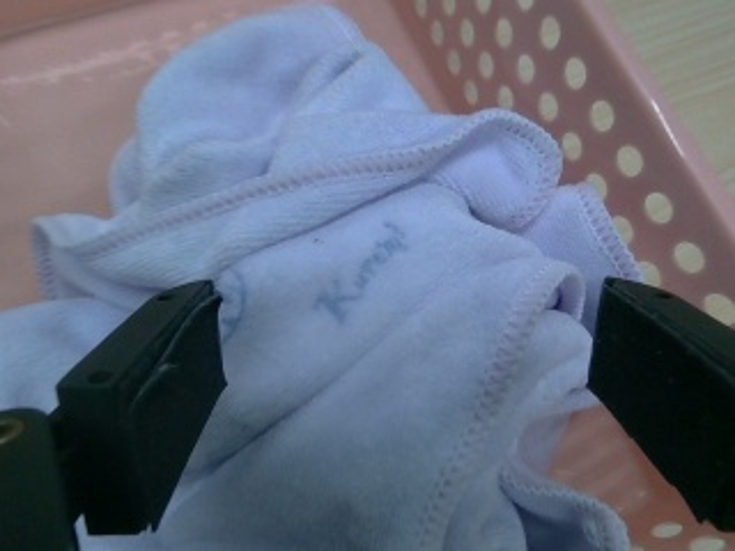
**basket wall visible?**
yes

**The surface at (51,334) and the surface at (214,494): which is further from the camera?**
the surface at (51,334)

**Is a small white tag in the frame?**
no

